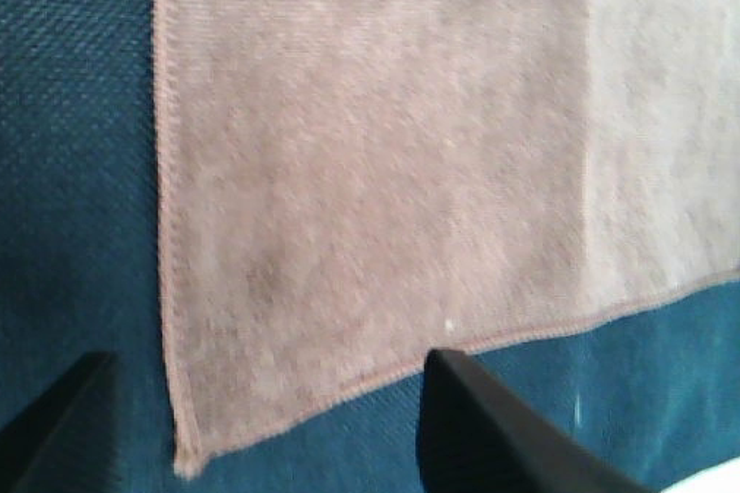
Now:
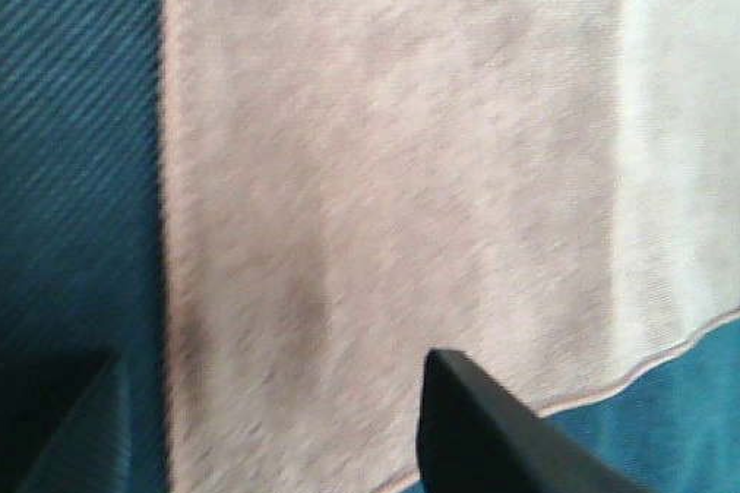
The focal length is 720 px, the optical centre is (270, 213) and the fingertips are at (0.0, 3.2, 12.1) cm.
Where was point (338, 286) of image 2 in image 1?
[311, 203]
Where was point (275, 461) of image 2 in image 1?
[255, 344]
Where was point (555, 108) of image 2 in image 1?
[524, 63]
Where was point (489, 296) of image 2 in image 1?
[459, 229]
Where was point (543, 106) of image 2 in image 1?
[512, 60]
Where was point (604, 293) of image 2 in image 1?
[576, 234]
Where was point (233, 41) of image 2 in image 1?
out of view
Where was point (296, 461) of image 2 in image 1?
[273, 348]
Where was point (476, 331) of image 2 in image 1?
[446, 258]
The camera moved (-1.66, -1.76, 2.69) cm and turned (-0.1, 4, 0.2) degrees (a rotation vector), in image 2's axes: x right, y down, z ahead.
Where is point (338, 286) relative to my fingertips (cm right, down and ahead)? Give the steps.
In image 1: (311, 203)
Lens distortion: small
With the camera's turn undone = (311, 203) rotated by (0.1, -4, -0.2) degrees = (261, 202)
Shift in y = 202 - 286 = -84 px
Pixels from centre = 202 - 213 = -11 px
Depth = (focal length * move down - pixels from centre * move ahead) / shift = (720 * (-1.76) - (-11) * 2.69) / (-84) = (-1267.2 - (-29.59)) / (-84) = -1237.61 / (-84) = 14.7 cm
Right of the camera = (x - centre x) * depth / focal length = (338 - 270) * 14.7 / 720 = 1.4 cm
Down from the camera = (y - centre y) * depth / focal length = (286 - 213) * 14.7 / 720 = 1.5 cm
From the fingertips = (right, down, depth) - fingertips = (1.4, 1.5, 14.7) - (0.0, 3.2, 12.1) = (1.4, -1.7, 2.6) cm
Would closing now pinch that exact spot? no
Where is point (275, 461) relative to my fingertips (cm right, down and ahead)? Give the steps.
In image 1: (255, 344)
Lens distortion: small
With the camera's turn undone = (255, 344) rotated by (0.1, -4, -0.2) degrees = (205, 343)
Shift in y = 343 - 461 = -118 px
Pixels from centre = 343 - 213 = 130 px
Depth = (focal length * move down - pixels from centre * move ahead) / shift = (720 * (-1.76) - 130 * 2.69) / (-118) = (-1267.2 - 349.7) / (-118) = -1616.9 / (-118) = 13.7 cm
Right of the camera = (x - centre x) * depth / focal length = (275 - 270) * 13.7 / 720 = 0.1 cm
Down from the camera = (y - centre y) * depth / focal length = (461 - 213) * 13.7 / 720 = 4.7 cm
From the fingertips = (right, down, depth) - fingertips = (0.1, 4.7, 13.7) - (0.0, 3.2, 12.1) = (0.1, 1.5, 1.6) cm
Would closing now pinch that exact spot? no
